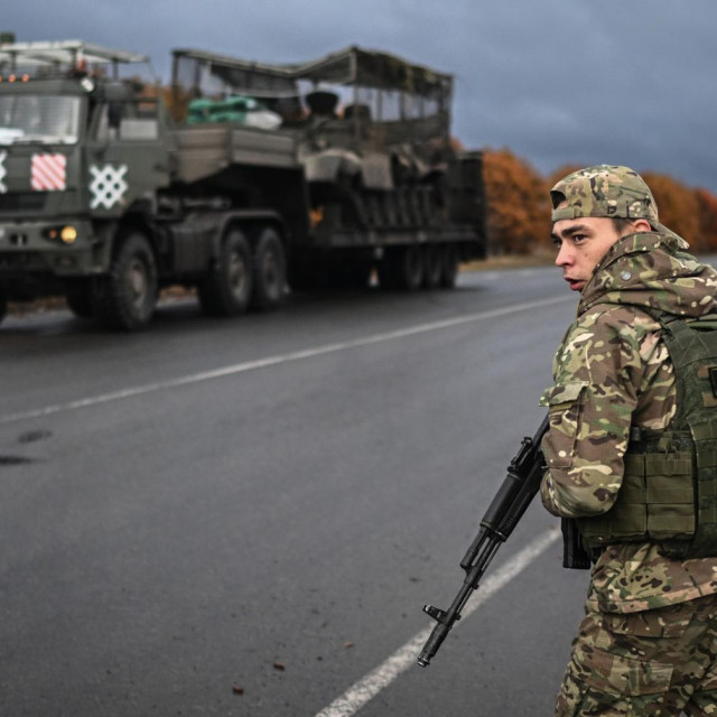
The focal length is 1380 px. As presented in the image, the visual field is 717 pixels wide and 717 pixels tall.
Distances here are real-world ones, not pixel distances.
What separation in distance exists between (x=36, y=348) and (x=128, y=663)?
935 centimetres

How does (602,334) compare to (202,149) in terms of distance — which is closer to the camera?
(602,334)

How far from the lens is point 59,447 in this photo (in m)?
8.59

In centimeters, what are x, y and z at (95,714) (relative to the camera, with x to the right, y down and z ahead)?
(-83, 112, 434)

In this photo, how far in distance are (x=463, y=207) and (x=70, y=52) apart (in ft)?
38.6

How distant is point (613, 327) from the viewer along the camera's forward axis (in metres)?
2.89

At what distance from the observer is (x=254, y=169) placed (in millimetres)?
18906

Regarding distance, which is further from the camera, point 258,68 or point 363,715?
point 258,68

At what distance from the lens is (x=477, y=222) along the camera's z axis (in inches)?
1046

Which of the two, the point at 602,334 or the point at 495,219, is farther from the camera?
the point at 495,219

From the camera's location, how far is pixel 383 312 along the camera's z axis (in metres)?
18.8

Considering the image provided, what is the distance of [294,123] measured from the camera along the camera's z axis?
819 inches

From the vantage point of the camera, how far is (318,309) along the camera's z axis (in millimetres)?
19203

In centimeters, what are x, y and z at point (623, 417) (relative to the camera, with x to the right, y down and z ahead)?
(55, 12, 286)

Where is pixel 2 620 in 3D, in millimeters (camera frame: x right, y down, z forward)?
(-1352, 995, 5230)

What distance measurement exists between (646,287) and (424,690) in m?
2.17

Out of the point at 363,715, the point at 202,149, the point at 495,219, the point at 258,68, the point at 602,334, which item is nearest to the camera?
the point at 602,334

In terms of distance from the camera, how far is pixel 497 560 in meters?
6.29

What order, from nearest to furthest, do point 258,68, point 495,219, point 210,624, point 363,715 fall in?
point 363,715 → point 210,624 → point 258,68 → point 495,219

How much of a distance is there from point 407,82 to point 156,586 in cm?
1769

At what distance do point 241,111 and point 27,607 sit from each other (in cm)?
1521

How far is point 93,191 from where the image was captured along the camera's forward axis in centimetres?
1508

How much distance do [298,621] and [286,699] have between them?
0.81m
